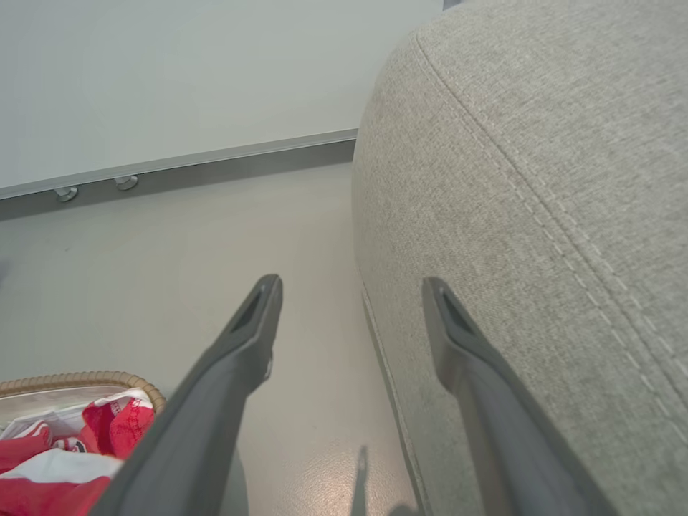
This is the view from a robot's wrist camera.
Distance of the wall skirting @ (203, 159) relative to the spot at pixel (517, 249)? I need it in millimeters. 563 millimeters
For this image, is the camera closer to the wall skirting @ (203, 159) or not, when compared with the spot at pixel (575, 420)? no
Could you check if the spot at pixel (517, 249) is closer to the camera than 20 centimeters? yes
